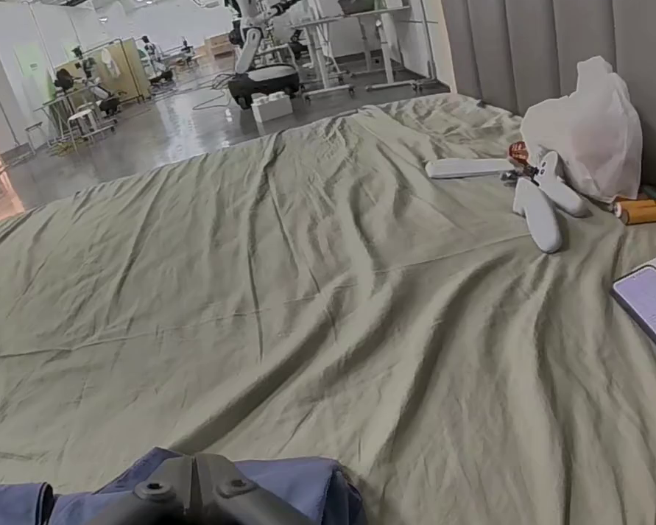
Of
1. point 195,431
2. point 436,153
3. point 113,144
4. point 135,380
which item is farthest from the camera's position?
point 113,144

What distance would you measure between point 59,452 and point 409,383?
0.336 m

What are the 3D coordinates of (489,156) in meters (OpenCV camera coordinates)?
(0.304, -0.190, 0.739)

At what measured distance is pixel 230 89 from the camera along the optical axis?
3.898 metres

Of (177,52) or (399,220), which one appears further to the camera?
(177,52)

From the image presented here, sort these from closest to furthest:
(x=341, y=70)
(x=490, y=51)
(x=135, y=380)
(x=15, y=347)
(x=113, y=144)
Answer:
(x=135, y=380) → (x=15, y=347) → (x=490, y=51) → (x=113, y=144) → (x=341, y=70)

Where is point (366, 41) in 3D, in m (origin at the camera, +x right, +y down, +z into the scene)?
(0.568, -2.485, 4.434)

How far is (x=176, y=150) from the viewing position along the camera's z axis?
3365mm

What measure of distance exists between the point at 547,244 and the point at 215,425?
0.434m

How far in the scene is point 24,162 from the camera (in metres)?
5.013

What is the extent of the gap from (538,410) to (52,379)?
506 millimetres

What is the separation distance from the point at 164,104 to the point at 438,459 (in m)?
6.389

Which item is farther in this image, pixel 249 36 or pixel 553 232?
pixel 249 36

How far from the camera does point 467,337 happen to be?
39.9 centimetres

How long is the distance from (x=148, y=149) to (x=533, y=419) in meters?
3.979

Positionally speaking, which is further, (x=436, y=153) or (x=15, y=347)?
(x=436, y=153)

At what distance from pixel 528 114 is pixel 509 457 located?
57.8 centimetres

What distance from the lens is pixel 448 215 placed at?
1.959ft

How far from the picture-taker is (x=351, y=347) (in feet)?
1.335

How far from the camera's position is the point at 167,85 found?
6164 millimetres

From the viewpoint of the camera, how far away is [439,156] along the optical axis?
30.30 inches

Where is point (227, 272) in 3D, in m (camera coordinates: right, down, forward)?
(-0.136, 0.013, 0.557)

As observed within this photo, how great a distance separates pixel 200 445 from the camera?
0.325 meters
